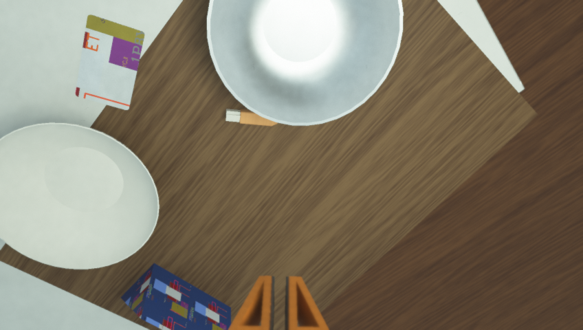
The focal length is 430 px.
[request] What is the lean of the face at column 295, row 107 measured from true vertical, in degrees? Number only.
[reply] 33
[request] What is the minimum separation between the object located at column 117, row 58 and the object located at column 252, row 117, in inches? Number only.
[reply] 4
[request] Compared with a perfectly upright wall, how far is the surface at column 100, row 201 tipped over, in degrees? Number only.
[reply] 90
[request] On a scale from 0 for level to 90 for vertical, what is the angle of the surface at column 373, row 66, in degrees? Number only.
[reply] 58
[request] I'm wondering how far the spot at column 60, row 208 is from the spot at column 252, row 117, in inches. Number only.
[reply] 10
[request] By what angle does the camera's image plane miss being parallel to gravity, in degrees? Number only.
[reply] 62
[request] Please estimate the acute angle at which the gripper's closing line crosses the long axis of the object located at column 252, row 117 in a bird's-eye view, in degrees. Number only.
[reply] 6
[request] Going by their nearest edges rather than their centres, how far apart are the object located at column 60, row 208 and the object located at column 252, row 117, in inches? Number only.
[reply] 4
